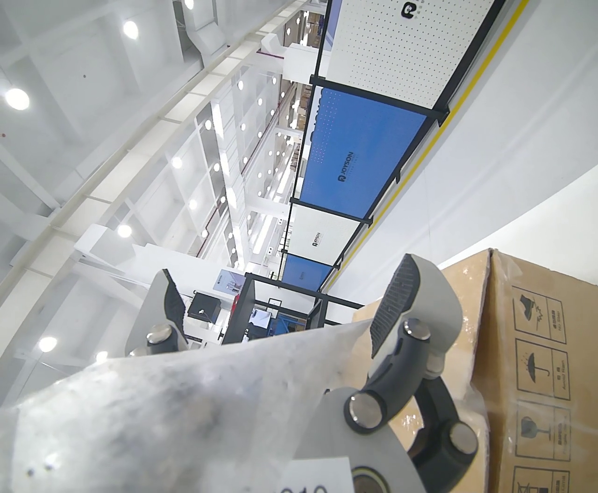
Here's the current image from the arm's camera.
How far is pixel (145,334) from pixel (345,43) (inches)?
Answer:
86.0in.
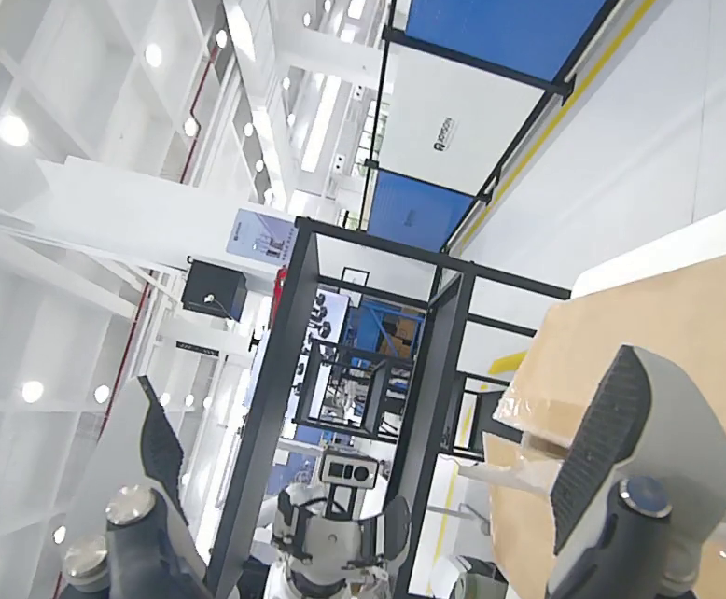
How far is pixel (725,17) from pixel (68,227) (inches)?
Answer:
153.1in.
